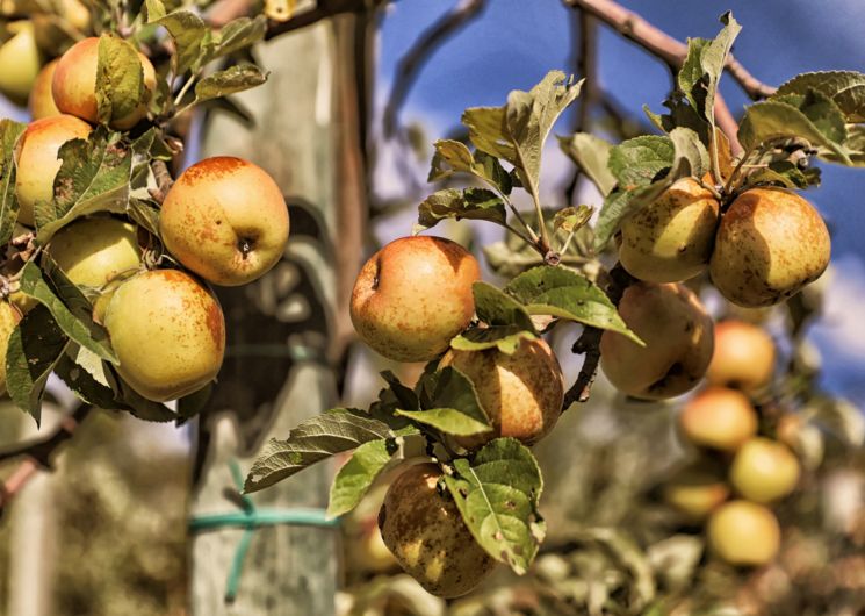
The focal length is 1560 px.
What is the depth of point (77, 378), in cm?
92.3
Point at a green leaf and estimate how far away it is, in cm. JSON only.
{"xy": [314, 445], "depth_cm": 84.1}
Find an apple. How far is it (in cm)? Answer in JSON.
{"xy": [166, 334], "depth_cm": 87.8}
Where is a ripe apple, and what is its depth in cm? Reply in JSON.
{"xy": [431, 535], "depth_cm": 83.4}
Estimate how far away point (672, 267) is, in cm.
88.4
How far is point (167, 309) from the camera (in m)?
0.881
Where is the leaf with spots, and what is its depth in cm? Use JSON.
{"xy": [501, 501], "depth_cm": 79.0}
